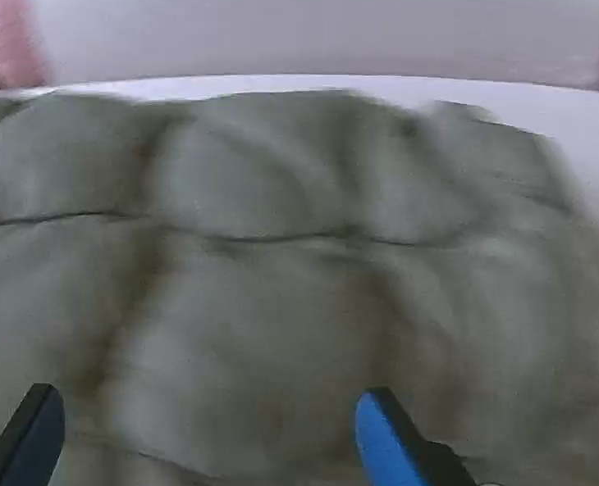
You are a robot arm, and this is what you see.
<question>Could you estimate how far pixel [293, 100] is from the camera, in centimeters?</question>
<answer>Approx. 24.2 cm.</answer>
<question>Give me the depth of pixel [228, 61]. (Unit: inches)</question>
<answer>Approx. 18.7 in.</answer>
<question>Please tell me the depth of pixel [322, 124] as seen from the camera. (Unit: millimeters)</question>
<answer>Approx. 231 mm.</answer>
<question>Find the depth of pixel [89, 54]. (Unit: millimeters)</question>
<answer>Approx. 459 mm.</answer>
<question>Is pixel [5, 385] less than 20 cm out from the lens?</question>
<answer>Yep.</answer>
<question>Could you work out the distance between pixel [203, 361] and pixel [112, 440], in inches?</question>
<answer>Approx. 1.6 in.</answer>
